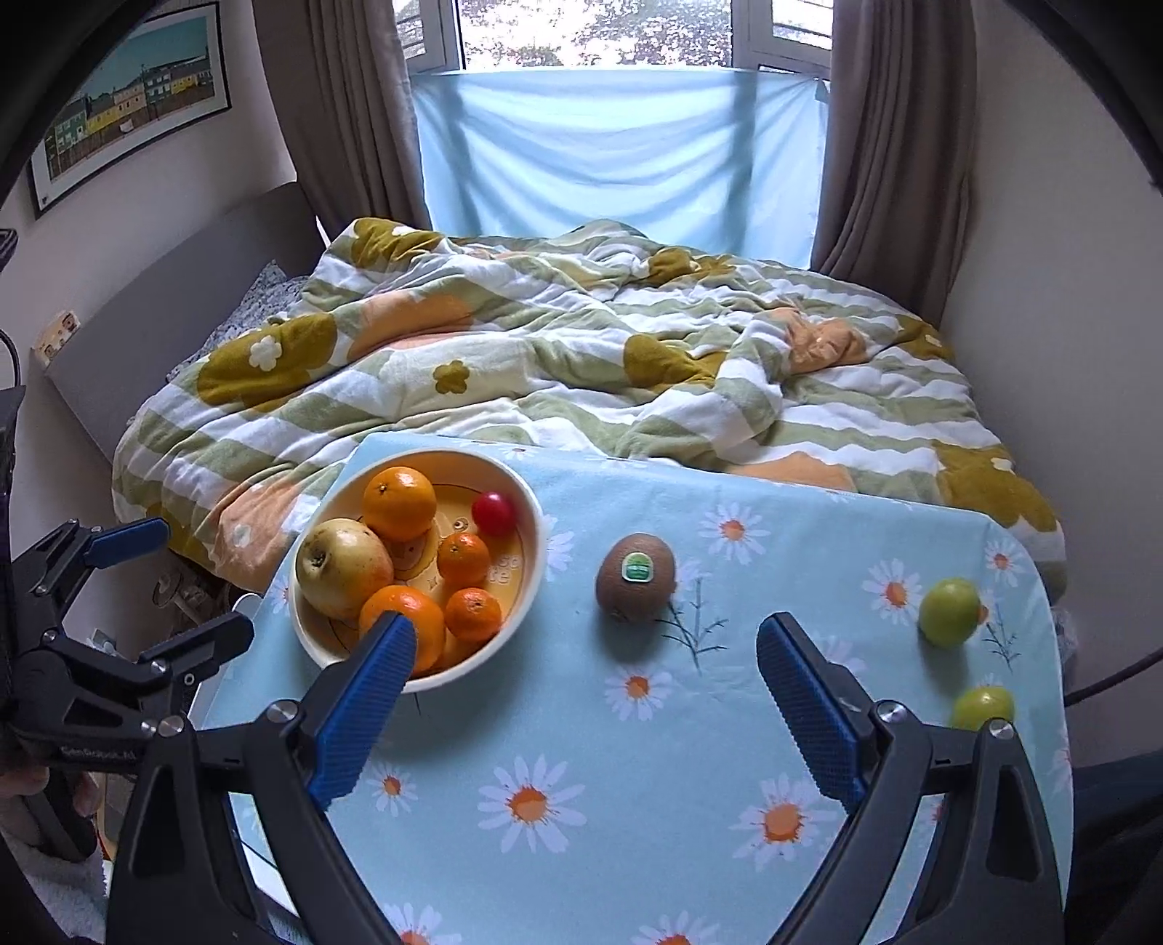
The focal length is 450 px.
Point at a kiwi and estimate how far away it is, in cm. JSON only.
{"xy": [637, 587], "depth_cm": 27.0}
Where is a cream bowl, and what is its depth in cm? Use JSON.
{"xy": [535, 542], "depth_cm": 29.5}
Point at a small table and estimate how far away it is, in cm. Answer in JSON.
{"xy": [582, 837], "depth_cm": 20.3}
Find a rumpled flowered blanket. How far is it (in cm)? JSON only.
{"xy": [546, 364], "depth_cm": 73.9}
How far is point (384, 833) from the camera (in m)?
0.200
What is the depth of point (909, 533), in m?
0.313
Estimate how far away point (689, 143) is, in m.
1.019
